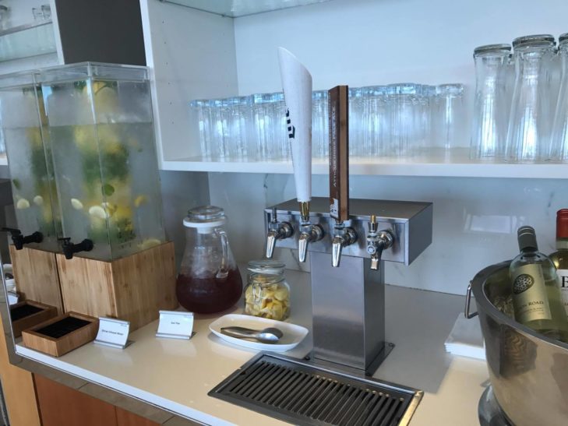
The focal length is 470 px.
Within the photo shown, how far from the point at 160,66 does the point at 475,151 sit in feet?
2.91

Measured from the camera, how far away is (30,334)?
123 centimetres

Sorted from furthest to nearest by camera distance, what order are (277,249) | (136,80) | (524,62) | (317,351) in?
(277,249) → (136,80) → (317,351) → (524,62)

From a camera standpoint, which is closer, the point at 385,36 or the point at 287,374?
the point at 287,374

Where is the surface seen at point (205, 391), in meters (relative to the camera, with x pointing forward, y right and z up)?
(0.99, -0.16, -0.37)

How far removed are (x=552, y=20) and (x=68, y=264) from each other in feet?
4.62

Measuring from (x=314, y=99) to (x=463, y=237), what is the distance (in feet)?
1.93

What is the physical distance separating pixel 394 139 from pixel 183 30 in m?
0.74

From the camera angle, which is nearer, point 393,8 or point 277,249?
point 393,8

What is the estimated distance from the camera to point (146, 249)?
1348mm

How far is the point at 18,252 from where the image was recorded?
147cm

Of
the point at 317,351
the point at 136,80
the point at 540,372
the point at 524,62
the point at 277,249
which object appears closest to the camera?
the point at 540,372

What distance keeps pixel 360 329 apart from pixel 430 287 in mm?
497

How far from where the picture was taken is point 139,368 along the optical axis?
43.2 inches

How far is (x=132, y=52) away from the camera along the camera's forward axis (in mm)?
1699

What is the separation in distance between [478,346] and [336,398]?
359 millimetres

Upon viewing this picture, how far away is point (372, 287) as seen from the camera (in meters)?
1.04

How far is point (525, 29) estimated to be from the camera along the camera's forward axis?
1.17m

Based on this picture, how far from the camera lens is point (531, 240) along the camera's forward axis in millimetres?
893

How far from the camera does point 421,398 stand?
0.93 meters

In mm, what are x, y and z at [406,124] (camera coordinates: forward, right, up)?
(1121, 292, 210)

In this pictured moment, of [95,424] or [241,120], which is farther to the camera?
[241,120]

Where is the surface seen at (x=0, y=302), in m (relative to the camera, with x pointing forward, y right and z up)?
(1.38, -0.83, -0.26)
